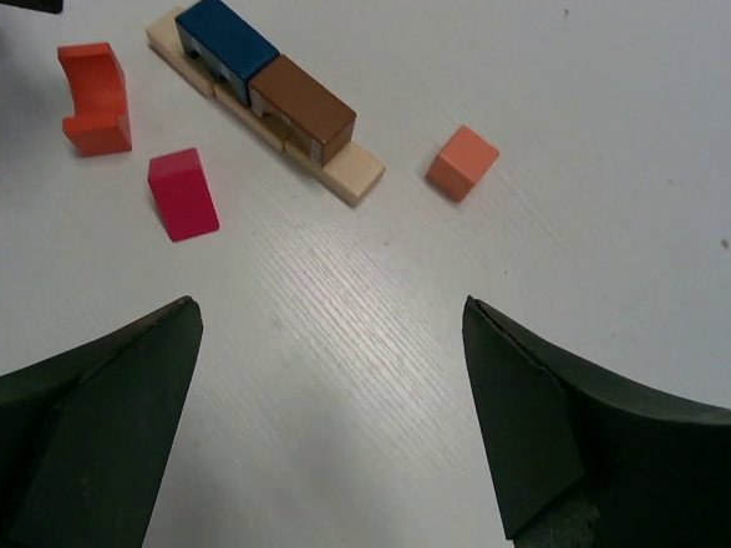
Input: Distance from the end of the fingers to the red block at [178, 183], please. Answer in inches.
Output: It's 6.6 inches.
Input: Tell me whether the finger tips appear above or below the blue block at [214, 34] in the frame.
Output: In the frame, the finger tips are below the blue block at [214, 34].
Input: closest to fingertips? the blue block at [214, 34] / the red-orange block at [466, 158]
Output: The red-orange block.
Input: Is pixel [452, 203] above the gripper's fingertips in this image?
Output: Yes.
